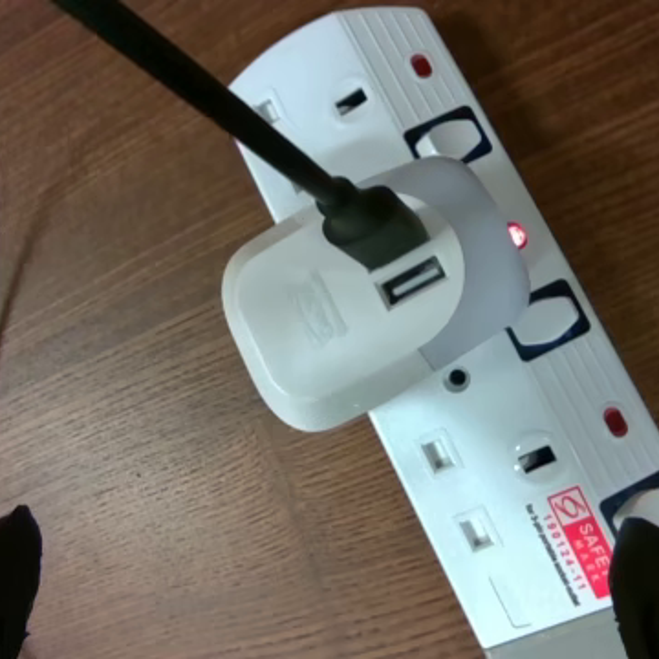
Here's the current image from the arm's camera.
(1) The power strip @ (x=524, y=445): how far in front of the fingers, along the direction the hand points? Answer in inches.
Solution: 2.1 inches
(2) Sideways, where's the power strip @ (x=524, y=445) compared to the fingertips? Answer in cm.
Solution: right: 5.1 centimeters
